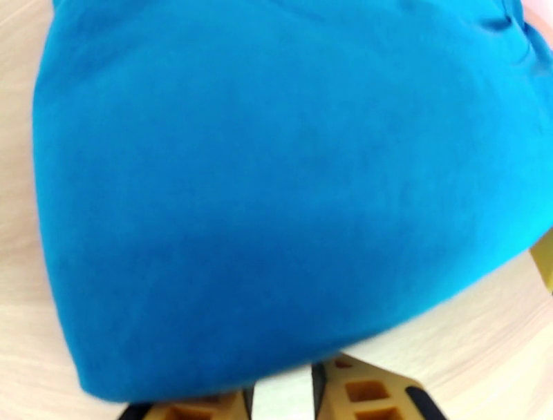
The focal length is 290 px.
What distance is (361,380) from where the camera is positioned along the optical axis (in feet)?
0.22

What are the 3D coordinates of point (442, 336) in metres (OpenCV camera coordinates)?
(0.073, 0.054, 0.107)

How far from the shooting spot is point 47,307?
7.9cm

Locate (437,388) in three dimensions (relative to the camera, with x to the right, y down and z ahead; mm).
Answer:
(78, 86, 108)

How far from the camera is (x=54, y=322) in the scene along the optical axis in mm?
79

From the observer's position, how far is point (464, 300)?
0.356 feet

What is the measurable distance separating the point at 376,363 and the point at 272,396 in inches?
1.69

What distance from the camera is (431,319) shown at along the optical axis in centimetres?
10.5

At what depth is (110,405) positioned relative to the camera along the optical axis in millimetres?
82

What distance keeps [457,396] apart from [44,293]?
0.20 metres

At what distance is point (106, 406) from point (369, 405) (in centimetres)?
10.3

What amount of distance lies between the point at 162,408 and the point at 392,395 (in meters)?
0.06

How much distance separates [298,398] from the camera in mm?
95

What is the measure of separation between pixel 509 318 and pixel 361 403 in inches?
5.08

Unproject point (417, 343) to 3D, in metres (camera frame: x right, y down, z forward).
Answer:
(0.058, 0.054, 0.104)

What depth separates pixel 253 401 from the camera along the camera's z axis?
9.2 centimetres

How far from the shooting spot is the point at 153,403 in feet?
0.17
